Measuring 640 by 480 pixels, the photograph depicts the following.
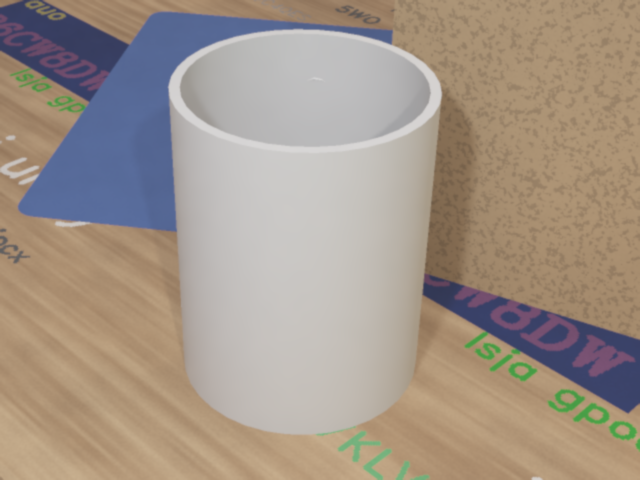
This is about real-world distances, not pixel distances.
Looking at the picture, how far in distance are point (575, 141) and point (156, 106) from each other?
222 millimetres

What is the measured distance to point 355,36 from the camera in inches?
13.29

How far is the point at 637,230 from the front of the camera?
0.35 m

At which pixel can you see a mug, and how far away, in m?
(302, 224), 0.290 m

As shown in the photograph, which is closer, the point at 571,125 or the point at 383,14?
the point at 571,125

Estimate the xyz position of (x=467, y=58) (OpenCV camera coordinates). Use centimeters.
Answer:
(4.7, -5.8, 35.2)

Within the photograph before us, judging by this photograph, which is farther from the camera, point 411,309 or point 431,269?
point 431,269

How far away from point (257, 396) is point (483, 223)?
10.6cm

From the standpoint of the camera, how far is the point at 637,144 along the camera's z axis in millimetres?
340

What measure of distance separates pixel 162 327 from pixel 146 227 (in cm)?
6.2

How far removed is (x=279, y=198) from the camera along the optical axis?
0.940 feet

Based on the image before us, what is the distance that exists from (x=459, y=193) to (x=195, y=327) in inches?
4.19

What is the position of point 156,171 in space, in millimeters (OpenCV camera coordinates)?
(-68, -28, 458)

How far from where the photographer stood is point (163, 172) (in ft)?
1.50

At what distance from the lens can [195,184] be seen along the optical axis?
300 millimetres

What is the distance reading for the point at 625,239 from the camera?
35.8 cm

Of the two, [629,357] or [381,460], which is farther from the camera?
[629,357]

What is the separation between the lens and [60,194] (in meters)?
0.44
